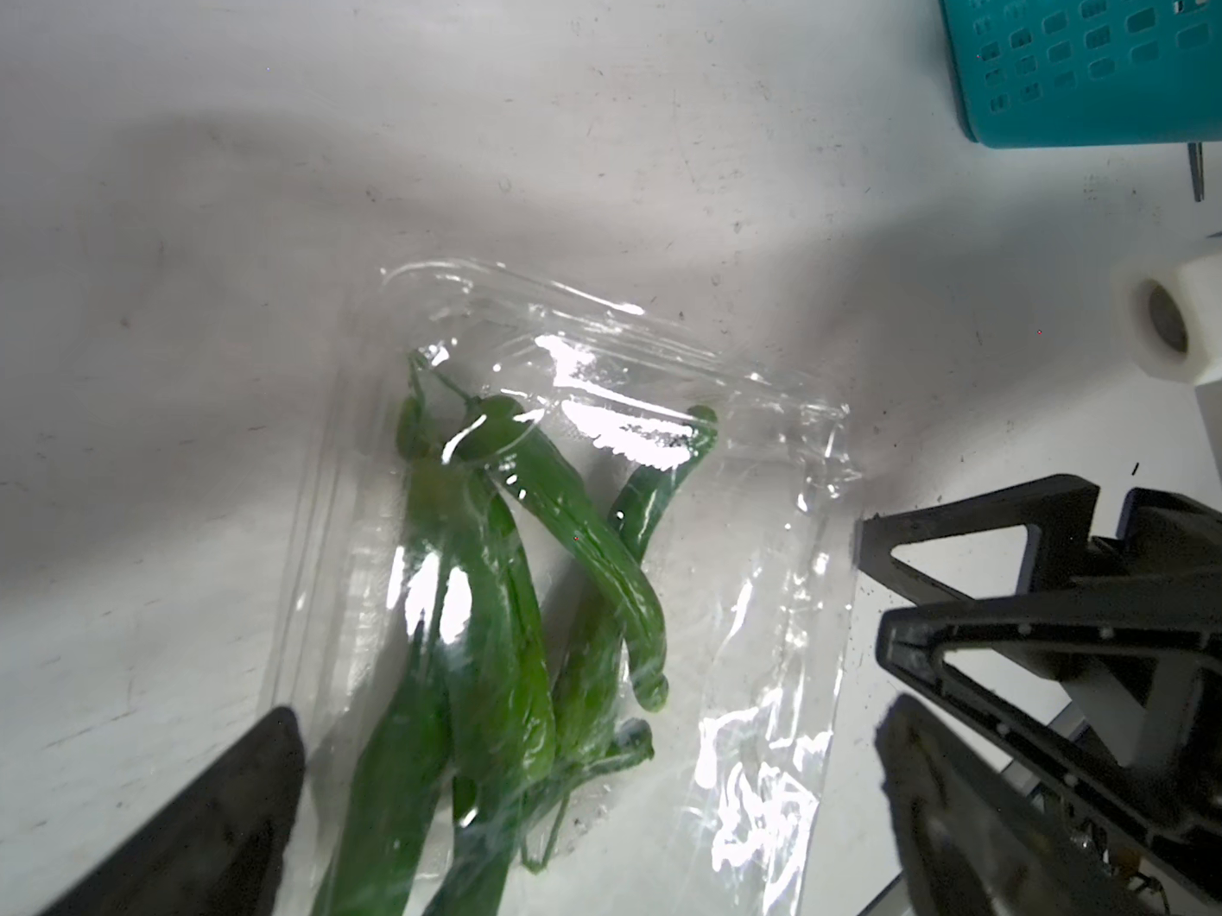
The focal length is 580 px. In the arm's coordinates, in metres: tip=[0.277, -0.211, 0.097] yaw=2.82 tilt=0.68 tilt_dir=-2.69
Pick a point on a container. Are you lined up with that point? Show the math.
Container: pixel (1147, 19)
Going straight down, the gripper lands at: (467, 616)
Gap right in the image ≈ 0.228 m
Gap up in the image ≈ 0.174 m
Image right, in the arm's axes = (cos(yaw), sin(yaw)) = (cos(2.82), sin(2.82)) = (-0.949, 0.316)
Image up, in the arm's axes = (-sin(yaw), cos(yaw)) = (-0.316, -0.949)
Move = gap right × image right + gap up × image up = 0.228 × (-0.949, 0.316) + 0.174 × (-0.316, -0.949) = (-0.271, -0.093) m
New position = tip + move = (0.277, -0.211) + (-0.271, -0.093) = (0.006, -0.304) m
Length of the move = √((-0.271)² + (-0.093)²) = 0.287 m
Lined up (within 0.02 m)? 0.287 ≥ 0.02, so no
